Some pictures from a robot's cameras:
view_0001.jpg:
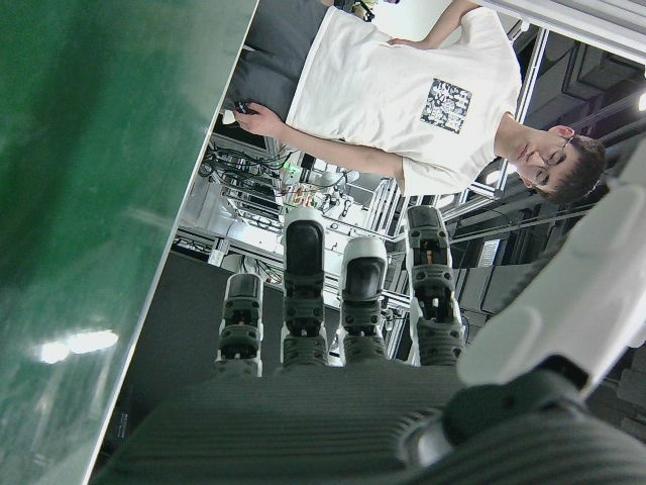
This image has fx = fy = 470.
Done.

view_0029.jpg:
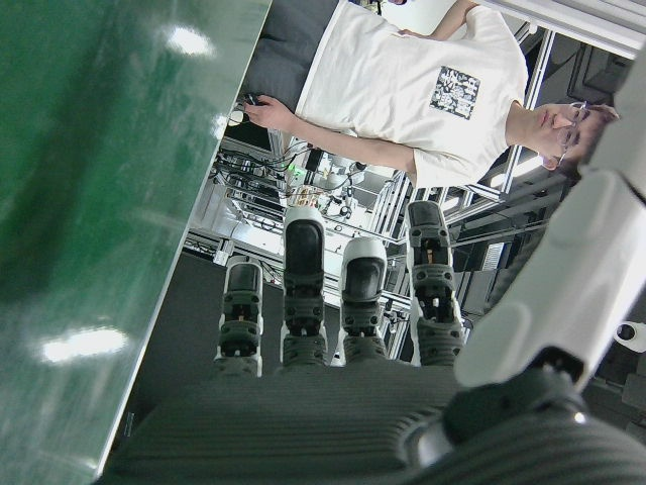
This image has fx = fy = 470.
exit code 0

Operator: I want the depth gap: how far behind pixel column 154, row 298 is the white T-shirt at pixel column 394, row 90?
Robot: 1.081 m
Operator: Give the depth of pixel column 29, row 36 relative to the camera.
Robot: 0.088 m
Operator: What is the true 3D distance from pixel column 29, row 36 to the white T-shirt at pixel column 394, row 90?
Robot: 1.295 m
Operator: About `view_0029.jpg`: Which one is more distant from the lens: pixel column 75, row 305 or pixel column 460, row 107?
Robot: pixel column 460, row 107
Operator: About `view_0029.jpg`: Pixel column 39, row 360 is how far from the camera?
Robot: 0.132 m
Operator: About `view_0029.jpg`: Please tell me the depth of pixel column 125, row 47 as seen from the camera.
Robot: 0.120 m
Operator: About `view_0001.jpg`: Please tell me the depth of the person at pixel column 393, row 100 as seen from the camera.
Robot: 1.364 m
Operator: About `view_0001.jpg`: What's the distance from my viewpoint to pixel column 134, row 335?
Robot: 0.217 m
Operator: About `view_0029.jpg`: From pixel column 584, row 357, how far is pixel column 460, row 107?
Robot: 1.348 m
